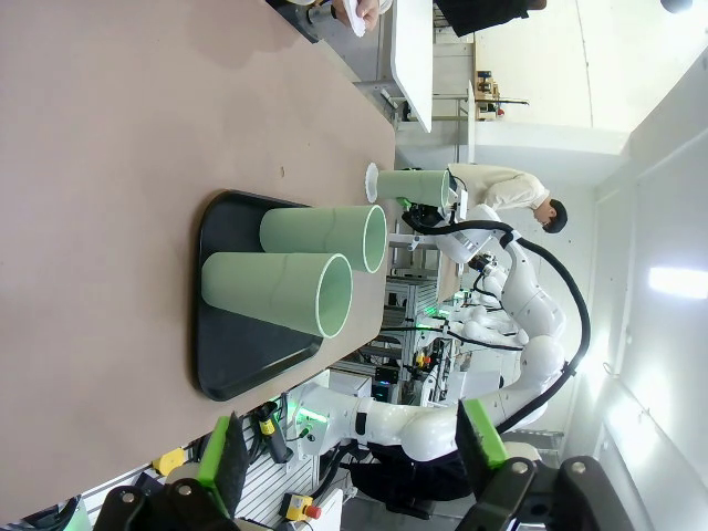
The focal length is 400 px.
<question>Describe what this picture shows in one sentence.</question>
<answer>A sideways view of a bright workspace shows two pale green cups on a black tray on a brownish table, with a third green cup nearby, white robot arms and people in the background.</answer>
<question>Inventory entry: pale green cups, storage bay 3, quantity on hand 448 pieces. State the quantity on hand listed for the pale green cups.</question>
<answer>448 pieces</answer>
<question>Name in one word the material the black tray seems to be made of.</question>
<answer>Plastic</answer>
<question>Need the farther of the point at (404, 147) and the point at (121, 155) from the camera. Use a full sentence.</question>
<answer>For the point at (404, 147) versus the point at (121, 155), the deeper object is the point at (404, 147).</answer>
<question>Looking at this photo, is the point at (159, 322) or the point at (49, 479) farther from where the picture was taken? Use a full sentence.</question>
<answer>Of the point at (159, 322) and the point at (49, 479), the one with the larger depth is the point at (159, 322).</answer>
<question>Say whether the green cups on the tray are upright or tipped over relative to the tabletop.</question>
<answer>The green cups on the tray are standing upright.</answer>
